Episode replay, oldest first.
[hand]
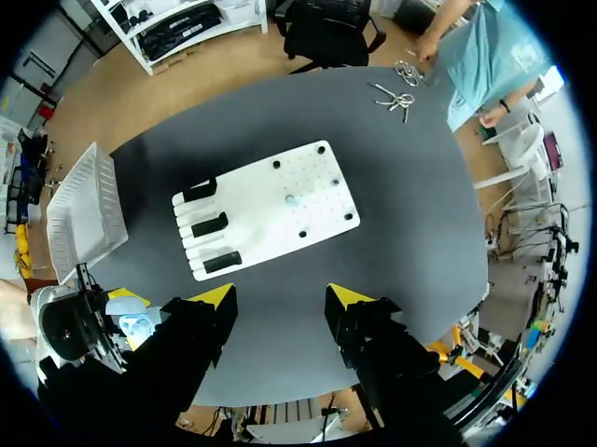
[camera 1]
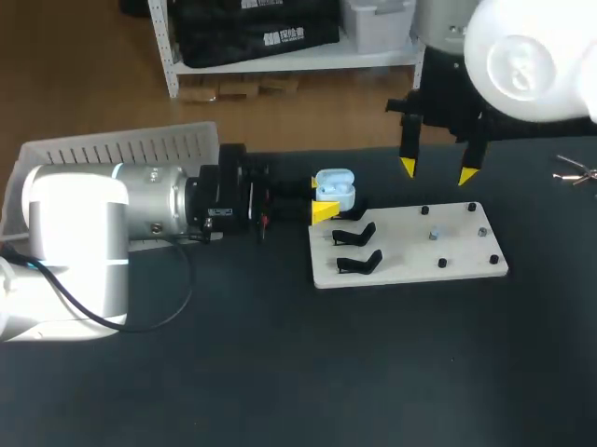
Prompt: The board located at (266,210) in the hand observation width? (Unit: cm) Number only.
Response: 16.2

